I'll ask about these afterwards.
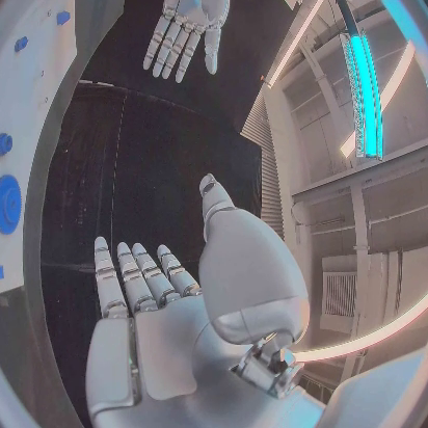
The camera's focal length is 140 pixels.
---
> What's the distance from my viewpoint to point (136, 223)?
approx. 0.72 m
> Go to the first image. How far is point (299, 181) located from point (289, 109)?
approx. 1.25 m
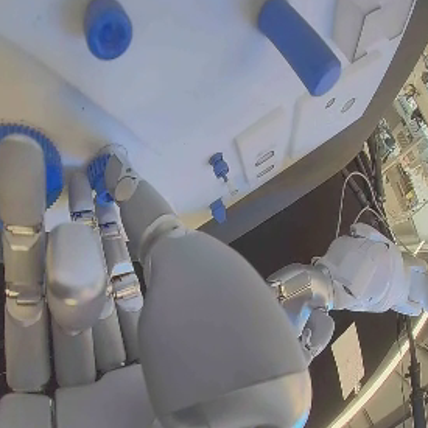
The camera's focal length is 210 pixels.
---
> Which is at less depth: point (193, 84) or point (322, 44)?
point (322, 44)
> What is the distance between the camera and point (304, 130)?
approx. 0.23 m
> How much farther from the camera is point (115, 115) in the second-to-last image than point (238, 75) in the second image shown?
0.53 m
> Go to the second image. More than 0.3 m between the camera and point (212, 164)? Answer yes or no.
no
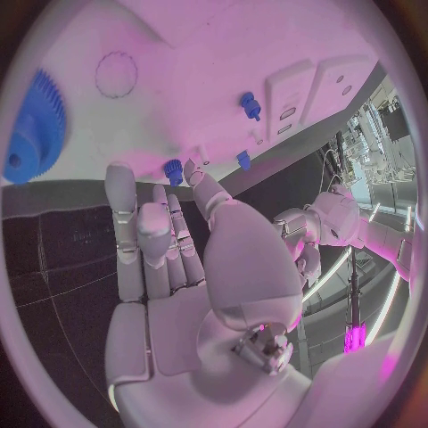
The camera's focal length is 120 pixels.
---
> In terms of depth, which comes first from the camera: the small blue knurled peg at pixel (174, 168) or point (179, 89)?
point (179, 89)
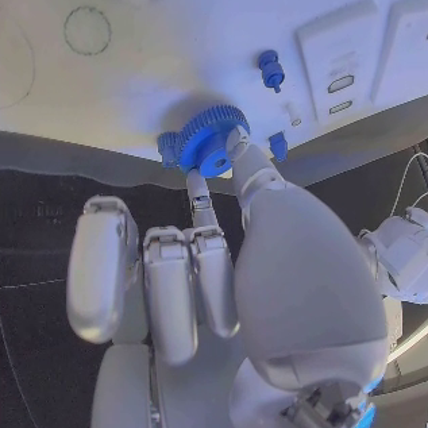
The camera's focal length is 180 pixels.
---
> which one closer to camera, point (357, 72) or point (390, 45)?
point (390, 45)
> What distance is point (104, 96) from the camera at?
approx. 0.10 m
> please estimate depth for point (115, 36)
approx. 0.07 m
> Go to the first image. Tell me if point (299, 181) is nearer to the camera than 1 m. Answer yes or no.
no
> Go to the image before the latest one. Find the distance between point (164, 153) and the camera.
approx. 0.12 m
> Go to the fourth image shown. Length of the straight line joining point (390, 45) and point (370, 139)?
approx. 0.27 m
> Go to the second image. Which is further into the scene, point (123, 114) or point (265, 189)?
point (265, 189)
